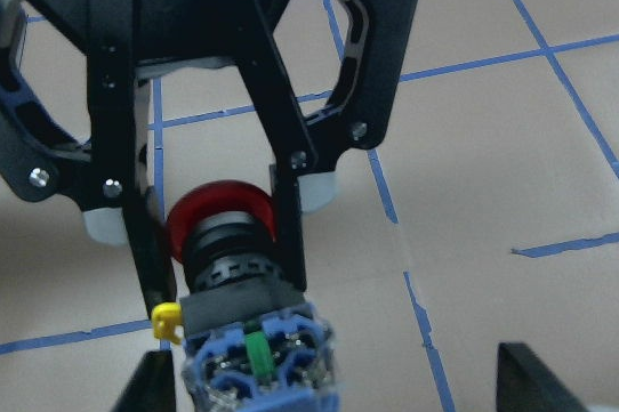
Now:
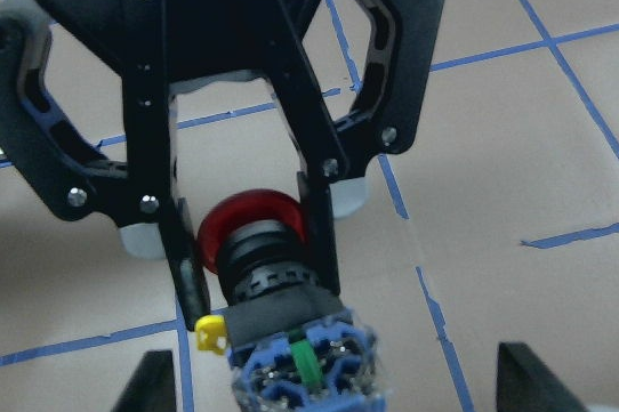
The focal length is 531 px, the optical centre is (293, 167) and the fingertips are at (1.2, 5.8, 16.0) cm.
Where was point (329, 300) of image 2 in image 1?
[290, 293]
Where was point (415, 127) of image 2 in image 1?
[386, 122]
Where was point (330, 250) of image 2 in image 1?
[298, 244]
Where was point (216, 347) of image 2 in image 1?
[173, 336]
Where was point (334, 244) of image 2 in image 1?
[301, 238]
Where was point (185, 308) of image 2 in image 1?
[147, 297]
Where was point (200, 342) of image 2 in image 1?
[156, 330]
